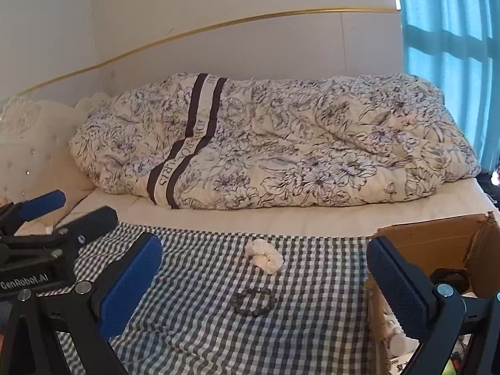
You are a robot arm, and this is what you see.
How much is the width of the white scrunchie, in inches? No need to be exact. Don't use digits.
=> two inches
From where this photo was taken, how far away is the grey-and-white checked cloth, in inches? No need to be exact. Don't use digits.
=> fourteen inches
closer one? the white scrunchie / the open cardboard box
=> the open cardboard box
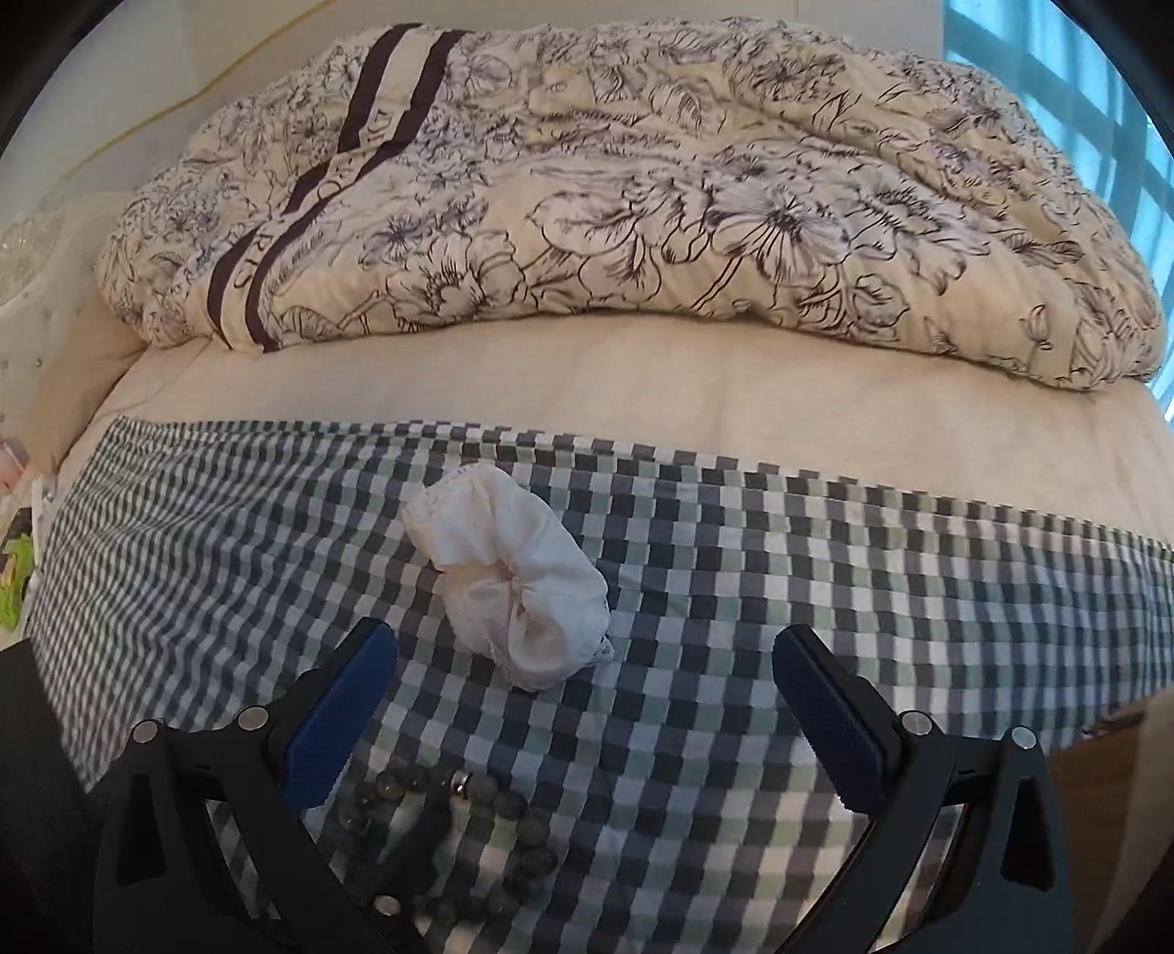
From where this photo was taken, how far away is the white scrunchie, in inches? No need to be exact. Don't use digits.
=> six inches
